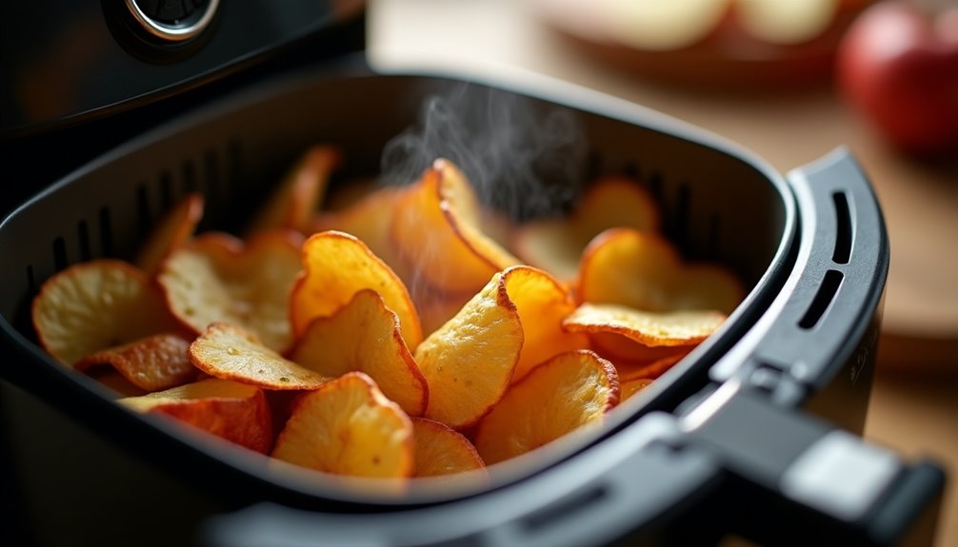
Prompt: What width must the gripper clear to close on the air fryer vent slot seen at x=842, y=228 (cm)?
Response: 0.6cm

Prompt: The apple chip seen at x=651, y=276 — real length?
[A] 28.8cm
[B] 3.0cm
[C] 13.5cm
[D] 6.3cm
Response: D

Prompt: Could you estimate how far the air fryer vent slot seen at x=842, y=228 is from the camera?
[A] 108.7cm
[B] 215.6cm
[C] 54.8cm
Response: C

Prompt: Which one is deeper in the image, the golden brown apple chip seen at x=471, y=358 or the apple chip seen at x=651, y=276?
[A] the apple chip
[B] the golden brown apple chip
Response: A

